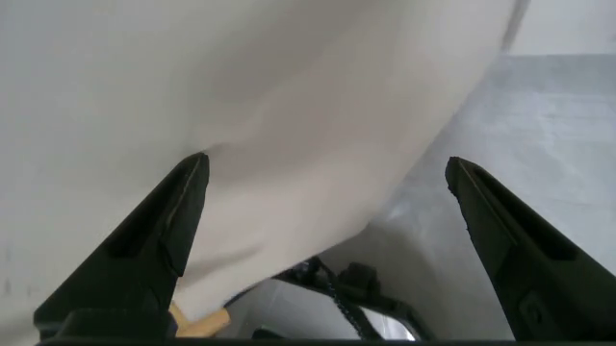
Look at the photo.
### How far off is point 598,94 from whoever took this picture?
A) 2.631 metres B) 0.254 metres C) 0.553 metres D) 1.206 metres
C) 0.553 metres

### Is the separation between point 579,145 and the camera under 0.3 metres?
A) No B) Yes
A) No

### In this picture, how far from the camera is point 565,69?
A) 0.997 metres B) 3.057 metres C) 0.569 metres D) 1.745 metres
C) 0.569 metres

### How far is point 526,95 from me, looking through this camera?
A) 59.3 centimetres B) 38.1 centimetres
A) 59.3 centimetres

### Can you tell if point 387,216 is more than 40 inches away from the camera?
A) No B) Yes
A) No

